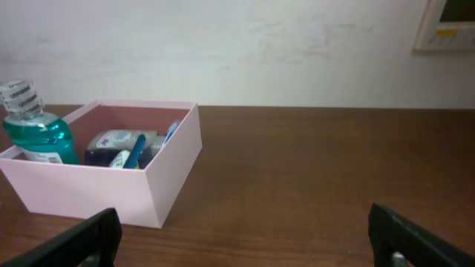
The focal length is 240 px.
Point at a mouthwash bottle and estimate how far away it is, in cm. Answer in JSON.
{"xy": [38, 130], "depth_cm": 26.2}
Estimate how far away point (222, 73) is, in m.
0.59
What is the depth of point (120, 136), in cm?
40.6
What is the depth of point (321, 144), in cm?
46.1
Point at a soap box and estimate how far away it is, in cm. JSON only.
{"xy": [67, 190], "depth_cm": 28.4}
